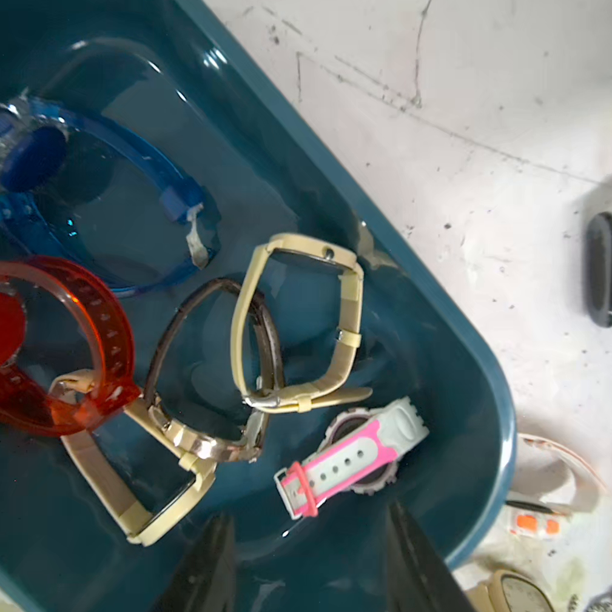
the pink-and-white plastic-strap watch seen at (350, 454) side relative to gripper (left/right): Right.
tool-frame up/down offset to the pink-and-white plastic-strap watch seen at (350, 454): Down: 2.6 cm.
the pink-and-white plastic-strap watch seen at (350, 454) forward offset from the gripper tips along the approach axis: 5.0 cm.
